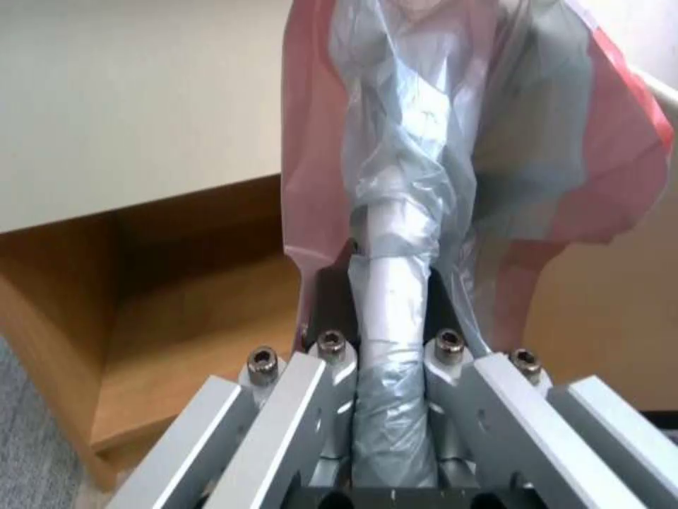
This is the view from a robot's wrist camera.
Looking through the camera, the surface at column 501, row 209 is about 14.7 cm away.
The distance of the surface at column 41, row 341 from the surface at column 540, row 112 is about 41.9 cm.
Taking depth into account, the surface at column 268, row 95 and the surface at column 81, row 132 are 13.1 cm apart.
In the real scene, the surface at column 21, row 64 and the surface at column 501, row 209 are separated by 28.1 cm, point to point.
The surface at column 41, row 341 has a depth from the camera of 32.3 cm.
